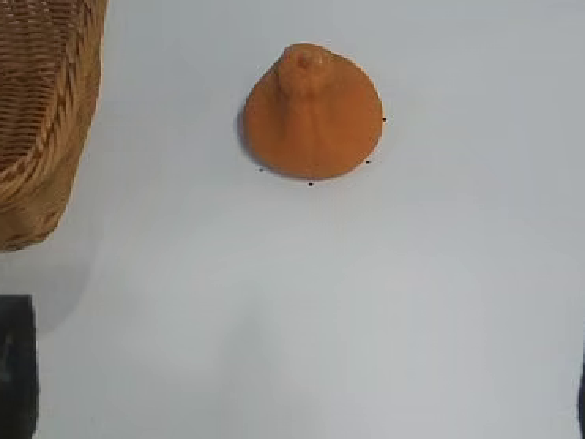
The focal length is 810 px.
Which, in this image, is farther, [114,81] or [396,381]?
[114,81]

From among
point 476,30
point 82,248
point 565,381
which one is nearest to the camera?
point 565,381

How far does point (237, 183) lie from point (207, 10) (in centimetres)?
16.2

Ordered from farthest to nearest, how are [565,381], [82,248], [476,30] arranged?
[476,30] → [82,248] → [565,381]

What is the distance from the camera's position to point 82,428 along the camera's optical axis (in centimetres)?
40.6

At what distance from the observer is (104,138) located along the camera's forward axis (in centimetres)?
51.1

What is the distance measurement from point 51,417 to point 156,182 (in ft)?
0.476

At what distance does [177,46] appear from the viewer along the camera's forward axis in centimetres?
55.5

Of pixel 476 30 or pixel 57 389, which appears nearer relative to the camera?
pixel 57 389

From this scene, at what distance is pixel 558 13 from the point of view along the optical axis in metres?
0.544

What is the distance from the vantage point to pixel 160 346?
0.427m

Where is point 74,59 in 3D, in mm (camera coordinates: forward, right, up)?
(442, -119, 88)

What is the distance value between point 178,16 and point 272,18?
0.067 m

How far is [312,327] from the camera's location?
0.425m

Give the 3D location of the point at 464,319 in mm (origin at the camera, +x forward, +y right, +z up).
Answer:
(420, 88, -51)

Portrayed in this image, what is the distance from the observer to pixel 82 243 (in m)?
0.466

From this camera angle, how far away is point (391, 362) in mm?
411

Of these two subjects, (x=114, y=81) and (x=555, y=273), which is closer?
(x=555, y=273)

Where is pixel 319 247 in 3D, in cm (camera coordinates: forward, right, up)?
(45.2, 1.5, -1.5)

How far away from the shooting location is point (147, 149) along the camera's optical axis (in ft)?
1.651

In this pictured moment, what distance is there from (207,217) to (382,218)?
10.1 centimetres

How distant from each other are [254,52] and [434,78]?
0.123 metres

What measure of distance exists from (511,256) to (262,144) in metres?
0.155
